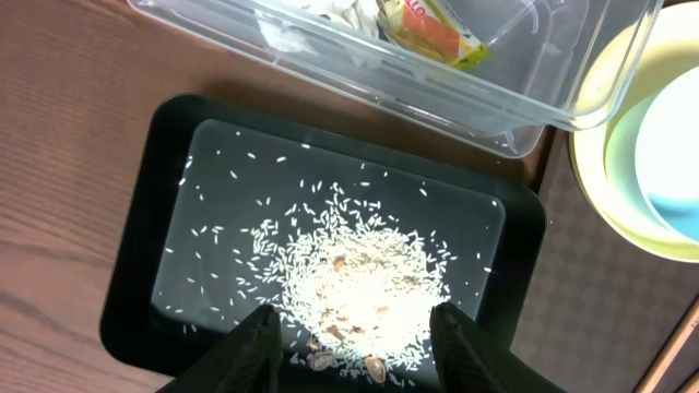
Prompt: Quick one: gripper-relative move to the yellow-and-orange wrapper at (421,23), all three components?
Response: Right: 5.0 centimetres / up: 7.3 centimetres / forward: 21.1 centimetres.

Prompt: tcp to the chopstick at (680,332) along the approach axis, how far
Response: Approx. 12.9 centimetres.

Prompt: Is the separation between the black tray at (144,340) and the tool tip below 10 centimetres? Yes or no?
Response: No.

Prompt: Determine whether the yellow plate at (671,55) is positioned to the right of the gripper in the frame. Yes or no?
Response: Yes.

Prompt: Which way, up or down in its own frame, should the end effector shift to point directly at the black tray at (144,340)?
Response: Down.

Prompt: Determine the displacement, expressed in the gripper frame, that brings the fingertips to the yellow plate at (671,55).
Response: Right: 23.9 centimetres / up: 5.2 centimetres / forward: 21.2 centimetres.

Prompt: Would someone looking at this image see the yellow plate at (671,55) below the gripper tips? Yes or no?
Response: No.

